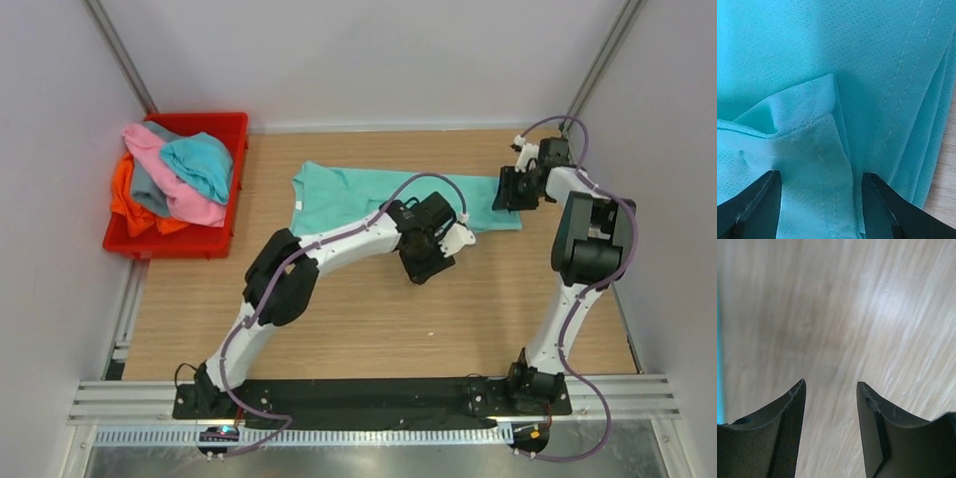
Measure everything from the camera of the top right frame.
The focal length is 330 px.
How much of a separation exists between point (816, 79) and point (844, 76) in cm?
1.2

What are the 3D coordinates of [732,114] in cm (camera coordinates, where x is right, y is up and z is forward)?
(-5.0, 0.2, 15.6)

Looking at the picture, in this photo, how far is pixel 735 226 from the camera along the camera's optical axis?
0.08 meters

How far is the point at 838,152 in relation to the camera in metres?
0.14

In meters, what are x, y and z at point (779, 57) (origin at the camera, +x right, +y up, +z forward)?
(-0.025, 0.027, 0.145)

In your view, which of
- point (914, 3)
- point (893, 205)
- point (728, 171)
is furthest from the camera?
point (728, 171)

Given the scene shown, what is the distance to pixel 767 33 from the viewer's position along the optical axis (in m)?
0.14

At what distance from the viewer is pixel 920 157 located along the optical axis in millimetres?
143

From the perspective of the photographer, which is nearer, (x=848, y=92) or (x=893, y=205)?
(x=893, y=205)

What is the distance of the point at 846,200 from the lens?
0.15 metres

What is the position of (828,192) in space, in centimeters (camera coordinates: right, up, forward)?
(-0.4, -3.3, 14.6)

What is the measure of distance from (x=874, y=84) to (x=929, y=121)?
0.03 metres

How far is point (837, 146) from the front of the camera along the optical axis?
0.14m

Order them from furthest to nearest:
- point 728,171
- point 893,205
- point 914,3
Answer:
point 728,171 > point 914,3 > point 893,205

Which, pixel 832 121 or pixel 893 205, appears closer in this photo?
pixel 893 205

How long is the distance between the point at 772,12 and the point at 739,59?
2.6 centimetres

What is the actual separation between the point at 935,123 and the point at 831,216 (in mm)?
62

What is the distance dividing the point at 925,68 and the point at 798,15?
0.06m

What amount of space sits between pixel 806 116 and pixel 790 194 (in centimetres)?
3.8

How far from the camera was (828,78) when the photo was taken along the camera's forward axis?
139mm

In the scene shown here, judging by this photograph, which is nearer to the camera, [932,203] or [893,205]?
[893,205]

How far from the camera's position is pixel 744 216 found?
8.8 cm

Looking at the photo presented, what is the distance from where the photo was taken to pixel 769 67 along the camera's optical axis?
0.15 m
